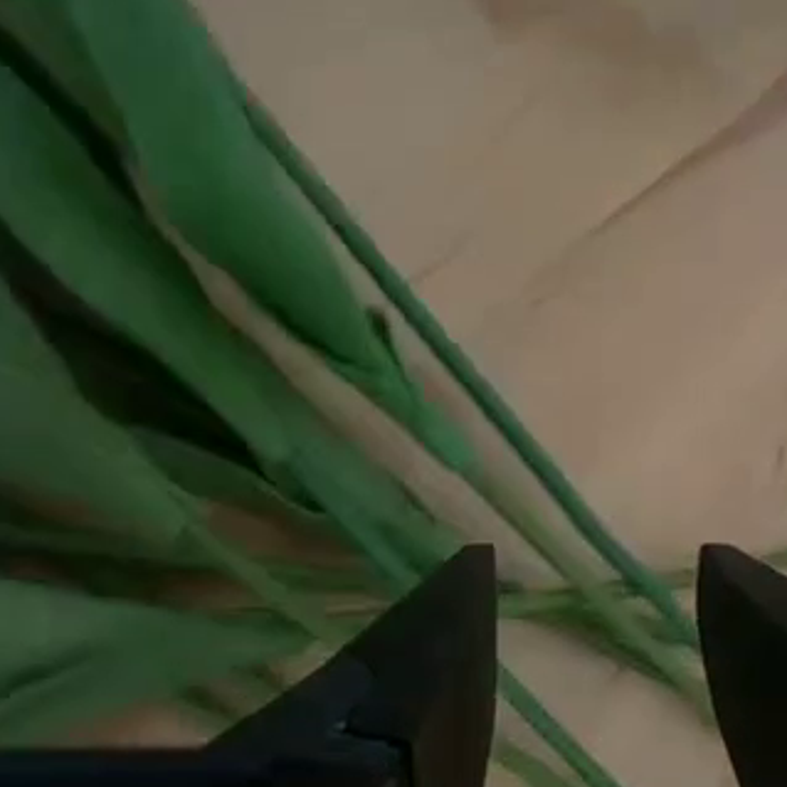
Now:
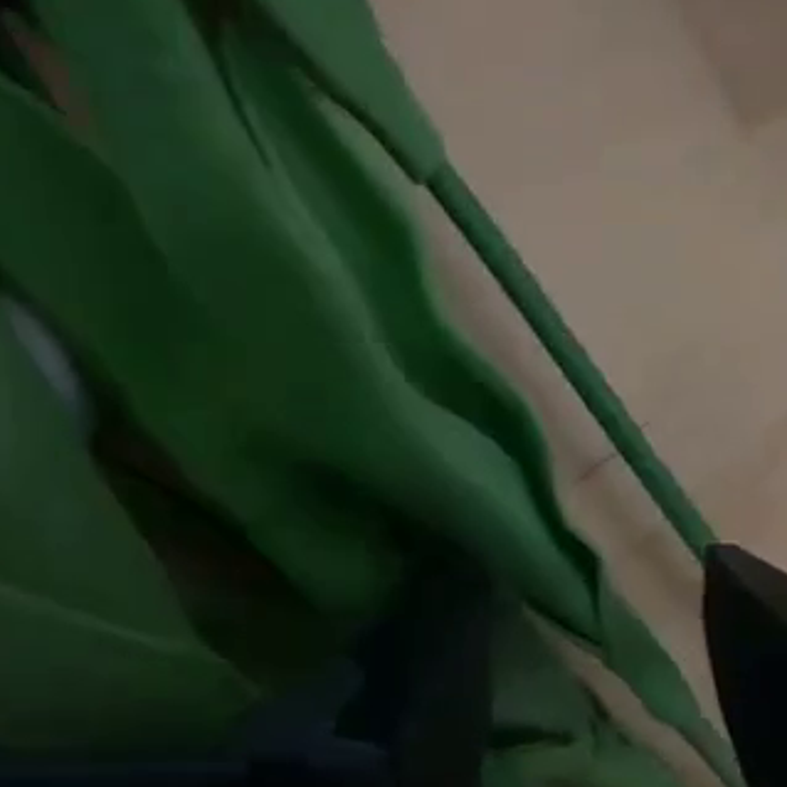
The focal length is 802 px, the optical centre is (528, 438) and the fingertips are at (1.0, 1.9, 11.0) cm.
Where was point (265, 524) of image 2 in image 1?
[91, 269]
